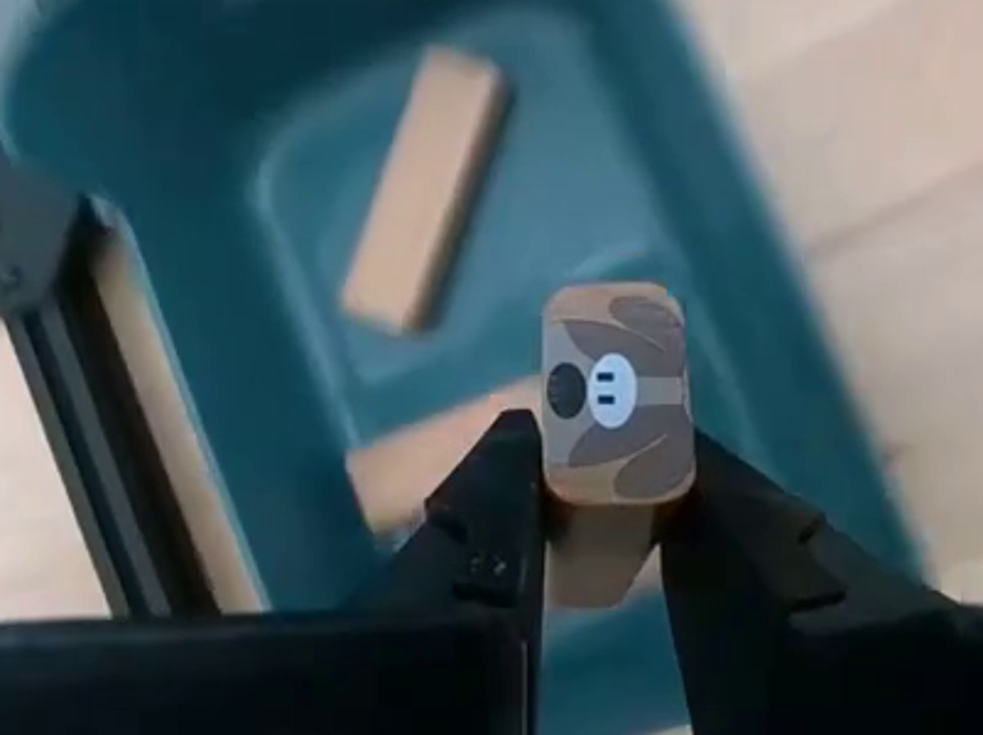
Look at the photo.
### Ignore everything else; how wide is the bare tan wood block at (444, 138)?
Close to 0.026 m.

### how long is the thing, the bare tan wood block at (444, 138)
Somewhere around 0.080 m.

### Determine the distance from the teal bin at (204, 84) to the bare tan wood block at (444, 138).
Roughly 0.068 m in a straight line.

